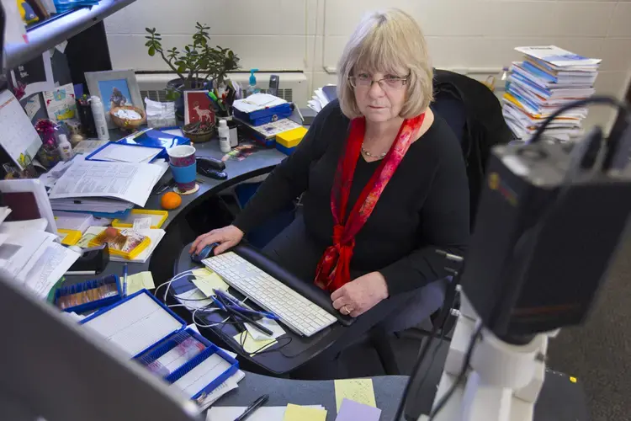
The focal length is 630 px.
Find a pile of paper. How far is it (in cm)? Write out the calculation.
Position in the image: (105, 186)
Edges: (50, 195), (166, 170)
Apparent size = √((166 − 50)² + (195 − 170)²) = 119 px
Real size ≈ 36.8 cm
Depth = focal length × real size / apparent size = 630 × 36.8 / 119 = 194.8 cm
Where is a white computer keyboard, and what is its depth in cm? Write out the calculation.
Position in the image: (271, 294)
Edges: (205, 258), (326, 326)
Apparent size = √((326 − 205)² + (326 − 258)²) = 139 px
Real size ≈ 36.0 cm
Depth = focal length × real size / apparent size = 630 × 36.0 / 139 = 163.2 cm
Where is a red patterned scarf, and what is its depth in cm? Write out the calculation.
Position in the image: (364, 204)
Edges: (322, 288), (406, 119)
Apparent size = √((406 − 322)² + (288 − 119)²) = 189 px
Real size ≈ 56.3 cm
Depth = focal length × real size / apparent size = 630 × 56.3 / 189 = 187.7 cm
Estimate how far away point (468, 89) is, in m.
2.12
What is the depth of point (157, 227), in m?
1.91
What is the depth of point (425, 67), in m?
1.78
